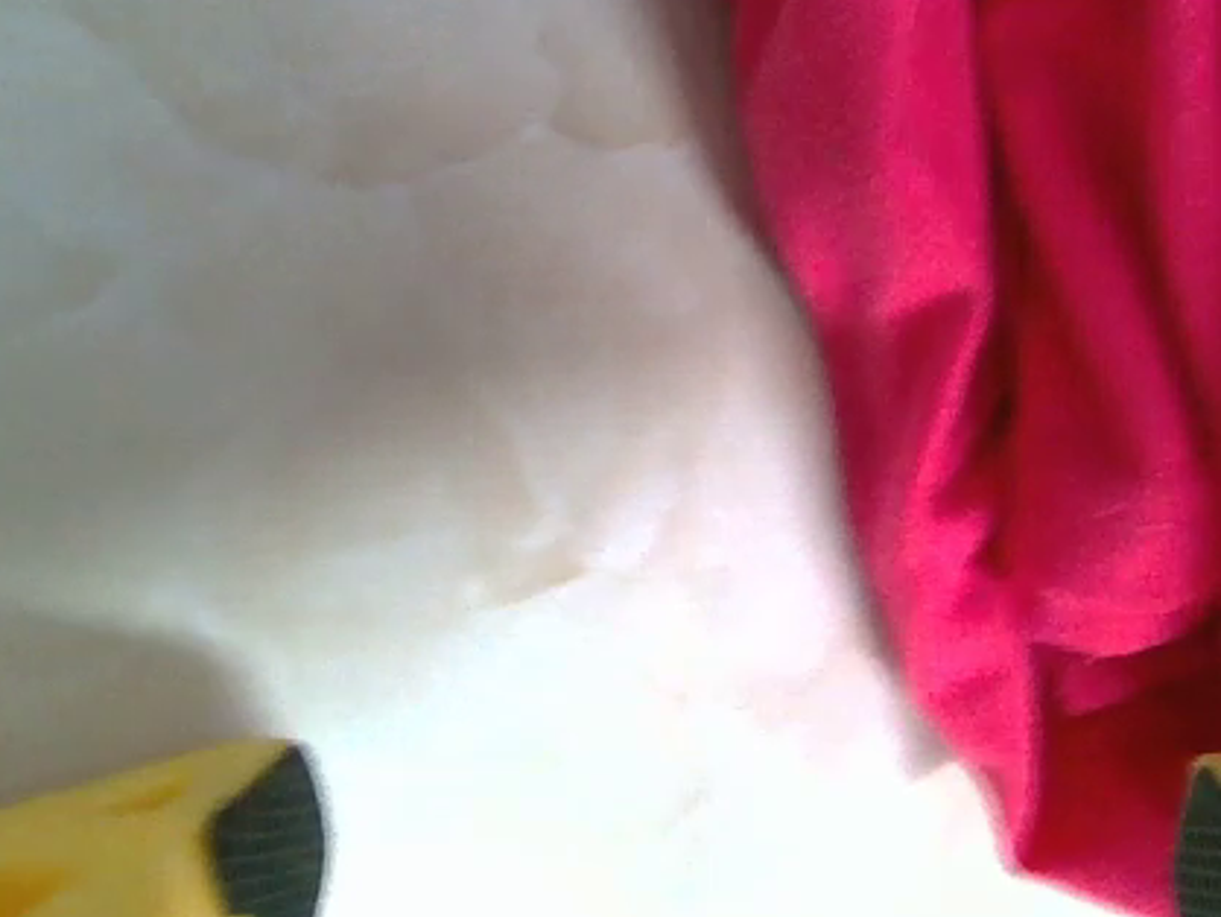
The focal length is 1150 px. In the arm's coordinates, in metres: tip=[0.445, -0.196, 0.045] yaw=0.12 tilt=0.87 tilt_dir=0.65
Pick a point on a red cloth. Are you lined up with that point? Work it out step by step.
Red cloth: at (1184, 13)
Going straight down, the gripper lands at: (532, 717)
Error right in the picture ≈ 0.037 m
Error up in the picture ≈ 0.068 m
Picture right, in the arm's axes = (cos(yaw), sin(yaw)) = (cos(0.12), sin(0.12)) = (0.993, 0.120)
Picture up, in the arm's axes = (-sin(yaw), cos(yaw)) = (-0.120, 0.993)
Move = error right × picture right + error up × picture up = 0.037 × (0.993, 0.120) + 0.068 × (-0.120, 0.993) = (0.029, 0.072) m
Goal = tip + move = (0.445, -0.196) + (0.029, 0.072) = (0.474, -0.124) m
Length of the move = √(0.029² + 0.072²) = 0.078 m
Lined up (within 0.02 m)? 0.078 ≥ 0.02, so no
